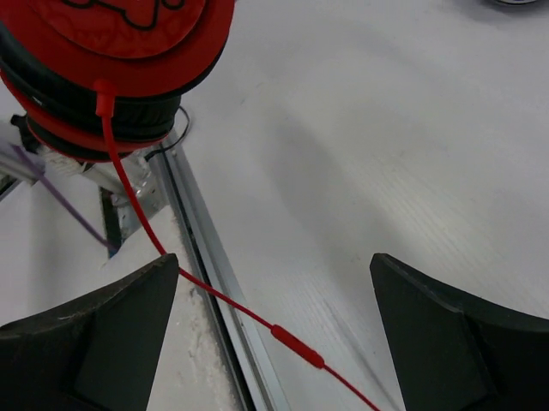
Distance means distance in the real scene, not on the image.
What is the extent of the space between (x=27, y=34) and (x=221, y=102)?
0.405 meters

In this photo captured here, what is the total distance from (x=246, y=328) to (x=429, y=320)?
24.6 centimetres

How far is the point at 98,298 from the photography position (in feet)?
0.318

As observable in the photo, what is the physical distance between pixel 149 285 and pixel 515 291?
235mm

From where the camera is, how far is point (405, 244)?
278 mm

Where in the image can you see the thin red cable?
(298, 344)

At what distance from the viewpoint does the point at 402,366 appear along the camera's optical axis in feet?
0.388

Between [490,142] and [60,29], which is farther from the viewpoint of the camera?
[490,142]

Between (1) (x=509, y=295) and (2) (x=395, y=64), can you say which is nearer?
(1) (x=509, y=295)

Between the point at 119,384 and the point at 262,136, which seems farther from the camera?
the point at 262,136

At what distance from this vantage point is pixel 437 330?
3.62 inches

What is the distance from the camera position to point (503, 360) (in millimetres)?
67

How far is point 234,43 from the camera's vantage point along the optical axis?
56.6 cm

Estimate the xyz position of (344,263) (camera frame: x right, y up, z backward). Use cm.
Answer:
(5.8, -4.9, -29.7)

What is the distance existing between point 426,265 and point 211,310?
8.40 inches

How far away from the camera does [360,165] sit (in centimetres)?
33.4

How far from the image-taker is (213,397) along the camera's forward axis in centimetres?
29.8

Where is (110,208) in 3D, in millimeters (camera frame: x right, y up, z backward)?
(-262, -1, -522)
